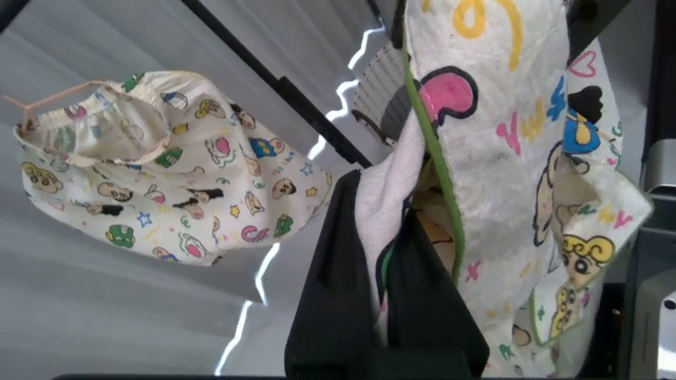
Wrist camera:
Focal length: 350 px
depth from camera for point (187, 225)

626 mm, roughly.

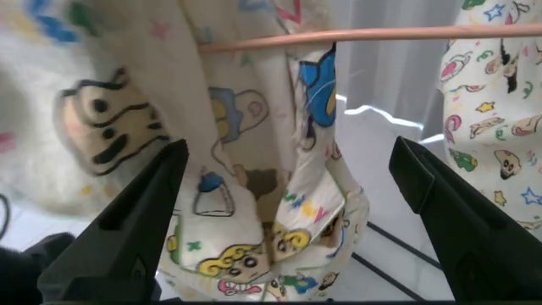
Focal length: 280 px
depth from camera for point (404, 247)

1004 mm, roughly.

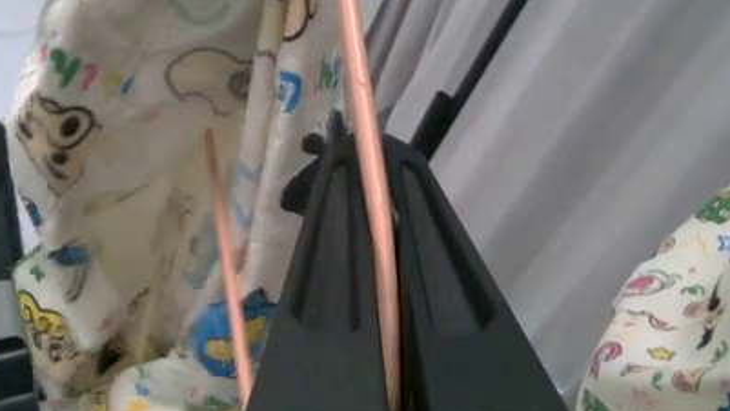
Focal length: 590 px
depth from camera for point (663, 100)

1294 mm, roughly.

